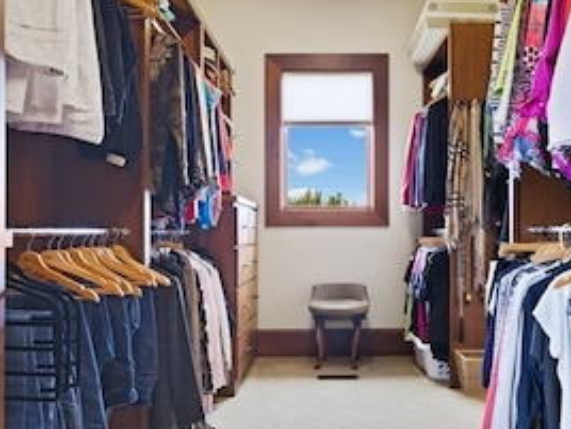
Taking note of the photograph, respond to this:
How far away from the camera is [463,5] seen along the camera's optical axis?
4.36m

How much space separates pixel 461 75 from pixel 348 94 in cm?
153

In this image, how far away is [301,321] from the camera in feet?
17.7

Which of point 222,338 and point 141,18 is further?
point 222,338

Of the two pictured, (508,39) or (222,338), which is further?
(222,338)

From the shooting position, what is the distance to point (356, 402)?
12.9ft

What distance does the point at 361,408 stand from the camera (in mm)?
3776

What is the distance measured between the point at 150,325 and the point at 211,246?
178 cm

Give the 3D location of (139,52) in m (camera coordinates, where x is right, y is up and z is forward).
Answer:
(-0.57, 0.64, 2.75)

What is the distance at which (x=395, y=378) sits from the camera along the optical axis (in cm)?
452

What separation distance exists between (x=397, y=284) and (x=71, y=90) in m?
3.87

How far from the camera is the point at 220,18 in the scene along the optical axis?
217 inches

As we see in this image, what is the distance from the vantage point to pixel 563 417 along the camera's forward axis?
1.82 meters

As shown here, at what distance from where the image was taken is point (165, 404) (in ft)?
9.00

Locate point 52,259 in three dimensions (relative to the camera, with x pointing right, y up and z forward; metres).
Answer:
(-0.74, -0.15, 2.21)

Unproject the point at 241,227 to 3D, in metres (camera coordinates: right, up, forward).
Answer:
(-0.28, -0.09, 4.43)

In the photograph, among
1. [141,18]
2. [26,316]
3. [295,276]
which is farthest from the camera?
[295,276]

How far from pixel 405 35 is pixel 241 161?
165 cm

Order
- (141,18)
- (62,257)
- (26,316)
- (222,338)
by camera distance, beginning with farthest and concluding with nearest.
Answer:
1. (222,338)
2. (141,18)
3. (62,257)
4. (26,316)

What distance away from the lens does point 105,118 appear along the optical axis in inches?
89.3

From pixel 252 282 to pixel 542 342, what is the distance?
3.16m

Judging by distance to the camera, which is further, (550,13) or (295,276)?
(295,276)

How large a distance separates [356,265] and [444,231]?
1.13 metres
